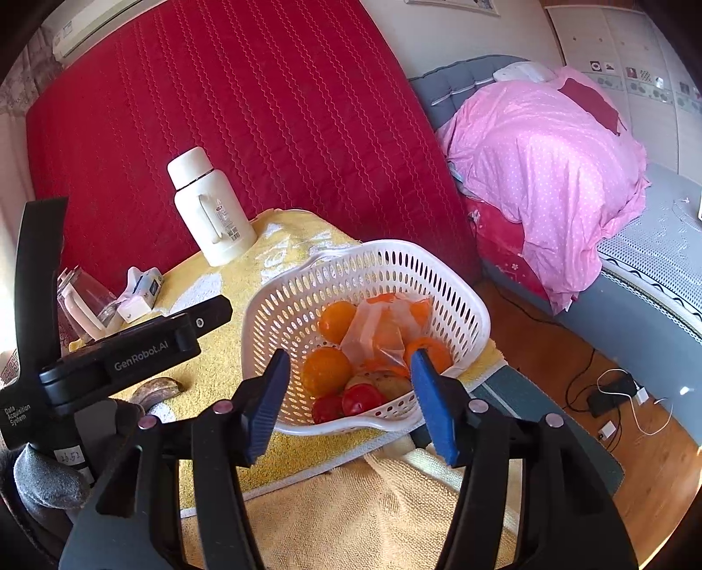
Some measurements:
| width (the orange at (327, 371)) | 40 mm |
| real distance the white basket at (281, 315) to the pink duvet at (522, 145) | 960 mm |
